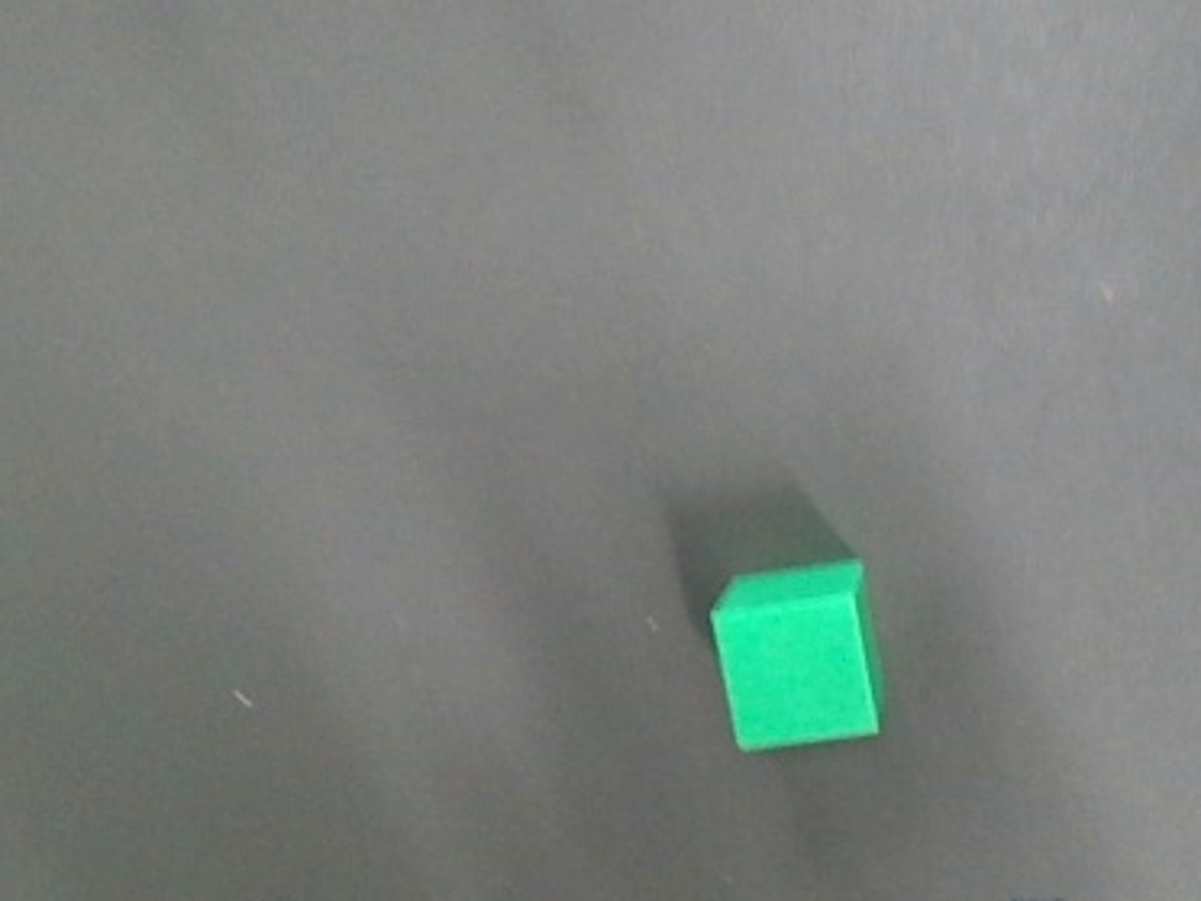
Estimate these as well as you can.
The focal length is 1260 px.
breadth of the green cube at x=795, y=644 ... 3.7 cm
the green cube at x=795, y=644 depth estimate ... 30.0 cm
